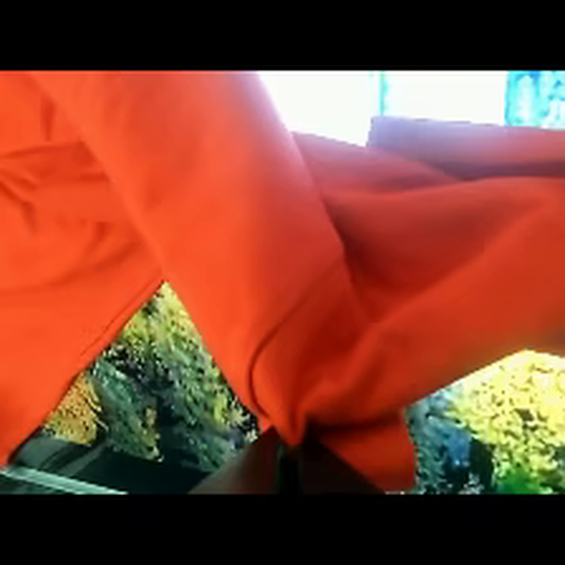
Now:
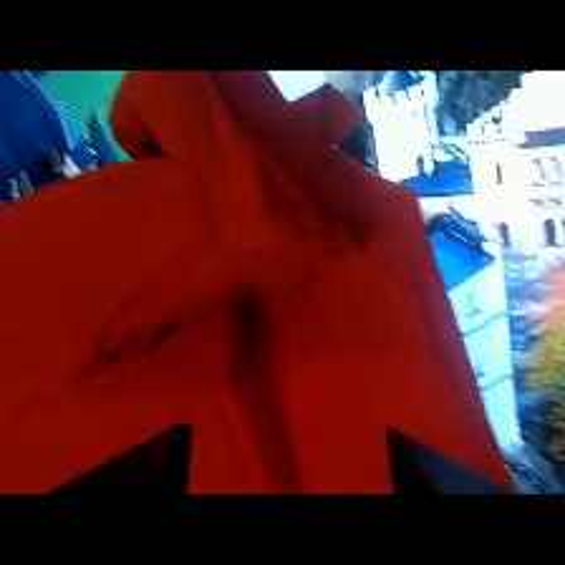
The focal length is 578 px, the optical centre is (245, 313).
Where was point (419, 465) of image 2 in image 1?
on the gripper
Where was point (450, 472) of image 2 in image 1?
on the gripper
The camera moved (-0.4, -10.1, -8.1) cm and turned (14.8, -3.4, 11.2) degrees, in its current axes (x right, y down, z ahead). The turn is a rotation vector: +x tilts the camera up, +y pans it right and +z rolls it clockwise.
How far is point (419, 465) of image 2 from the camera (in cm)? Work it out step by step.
Match in image 1: it moves with the camera, so can't triangulate
Depth ≈ 13.4 cm
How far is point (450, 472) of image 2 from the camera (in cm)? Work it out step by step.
Match in image 1: it moves with the camera, so can't triangulate
Depth ≈ 12.8 cm
